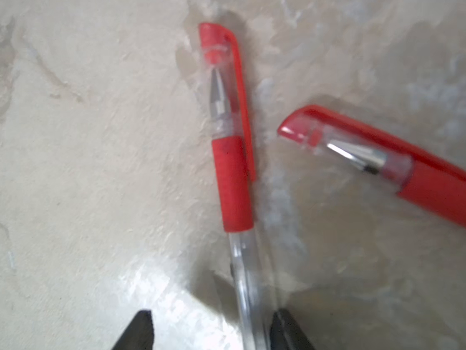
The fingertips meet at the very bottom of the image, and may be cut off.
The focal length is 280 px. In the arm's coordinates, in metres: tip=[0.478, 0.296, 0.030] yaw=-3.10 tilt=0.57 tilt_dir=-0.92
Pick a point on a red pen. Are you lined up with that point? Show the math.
Red pen: at (437, 186)
Going straight down, the gripper lands at: (224, 314)
Gap right in the image ≈ 0.062 m
Gap up in the image ≈ 0.047 m
Image right, in the arm's axes = (cos(yaw), sin(yaw)) = (cos(-3.10), sin(-3.10)) = (-0.999, -0.042)
Image up, in the arm's axes = (-sin(yaw), cos(yaw)) = (0.042, -0.999)
Move = gap right × image right + gap up × image up = 0.062 × (-0.999, -0.042) + 0.047 × (0.042, -0.999) = (-0.060, -0.050) m
Goal = tip + move = (0.478, 0.296) + (-0.060, -0.050) = (0.418, 0.246) m
Distance to move = √((-0.060)² + (-0.050)²) = 0.078 m
Lined up (within 0.02 m)? 0.078 ≥ 0.02, so no
